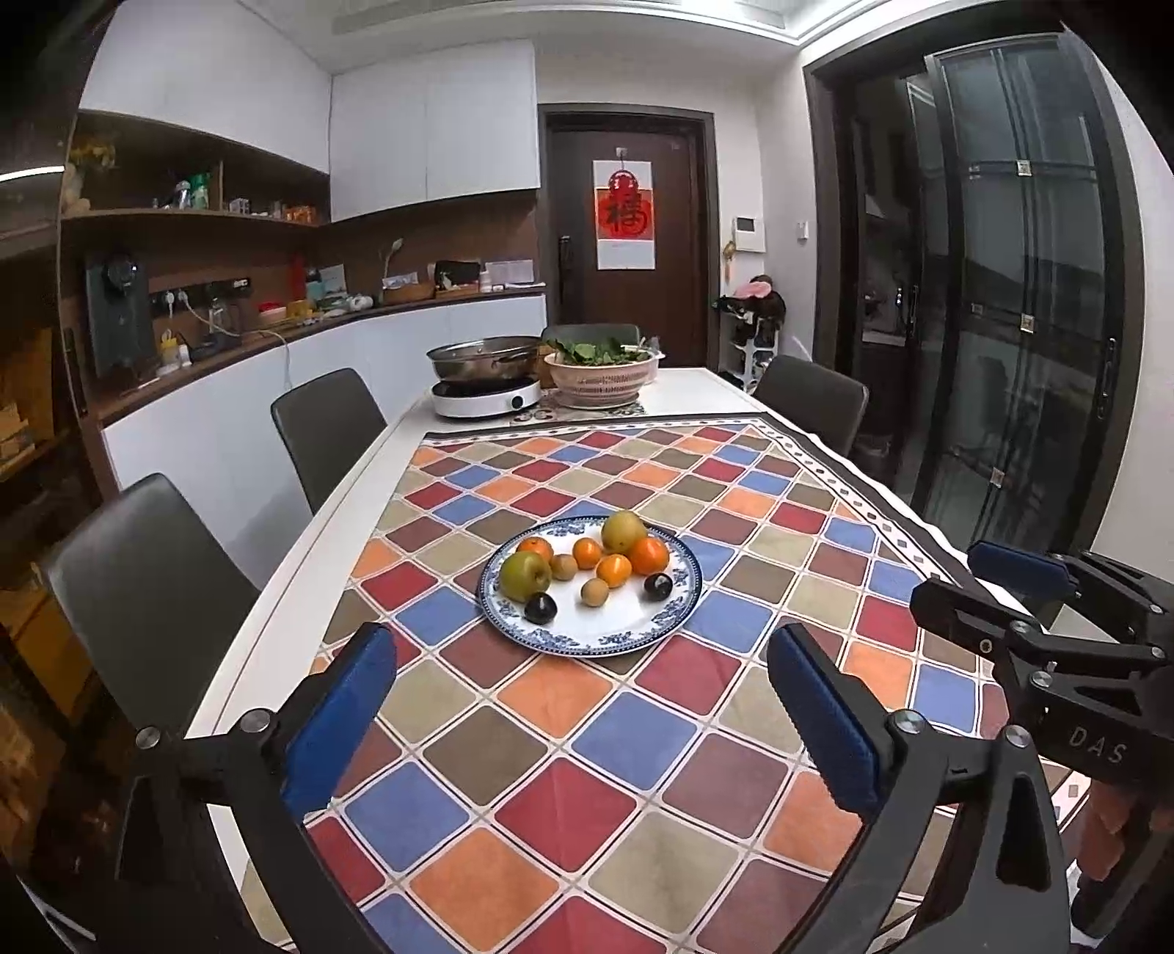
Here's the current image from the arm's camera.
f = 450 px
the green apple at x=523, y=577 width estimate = 49mm.
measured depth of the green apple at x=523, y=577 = 400mm.
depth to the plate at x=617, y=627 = 384mm.
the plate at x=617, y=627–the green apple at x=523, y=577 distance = 95mm.
